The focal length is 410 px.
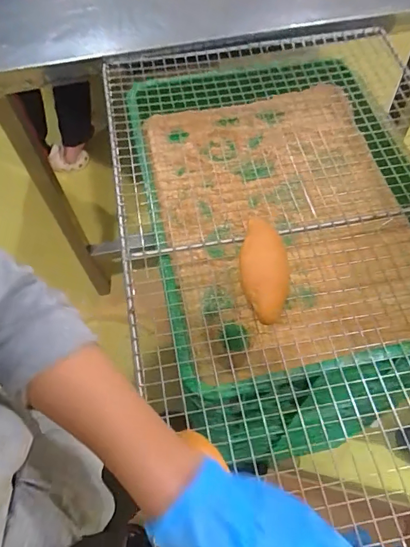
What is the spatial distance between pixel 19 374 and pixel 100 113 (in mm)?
1666

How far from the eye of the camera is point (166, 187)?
73.3 centimetres

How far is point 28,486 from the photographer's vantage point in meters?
0.30

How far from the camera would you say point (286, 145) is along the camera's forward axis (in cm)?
77.1

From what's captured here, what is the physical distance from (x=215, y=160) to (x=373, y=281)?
36.8cm

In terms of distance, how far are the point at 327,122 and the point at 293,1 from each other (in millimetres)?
315

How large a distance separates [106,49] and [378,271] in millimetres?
633

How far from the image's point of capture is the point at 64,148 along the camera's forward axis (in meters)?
1.89

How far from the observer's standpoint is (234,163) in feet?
2.52

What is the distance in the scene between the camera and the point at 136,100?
0.76 m

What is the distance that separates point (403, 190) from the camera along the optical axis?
60.3cm

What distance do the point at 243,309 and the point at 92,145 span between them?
1527 millimetres

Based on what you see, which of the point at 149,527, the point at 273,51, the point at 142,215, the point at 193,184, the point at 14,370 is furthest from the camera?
the point at 273,51

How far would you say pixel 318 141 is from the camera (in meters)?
0.75

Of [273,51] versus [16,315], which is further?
[273,51]

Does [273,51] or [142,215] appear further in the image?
[273,51]

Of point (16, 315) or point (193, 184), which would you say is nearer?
point (16, 315)

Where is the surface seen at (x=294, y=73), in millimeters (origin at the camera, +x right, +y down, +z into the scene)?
(161, -351, 762)

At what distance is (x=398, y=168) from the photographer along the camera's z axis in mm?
626

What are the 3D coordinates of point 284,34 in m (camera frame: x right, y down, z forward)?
(0.152, -0.446, 0.821)

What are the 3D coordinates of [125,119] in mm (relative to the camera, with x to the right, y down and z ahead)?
(-134, -259, 739)

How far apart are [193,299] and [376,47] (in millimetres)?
613

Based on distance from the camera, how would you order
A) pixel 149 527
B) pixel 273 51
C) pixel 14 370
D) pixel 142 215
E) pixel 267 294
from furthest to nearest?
pixel 273 51
pixel 142 215
pixel 267 294
pixel 14 370
pixel 149 527
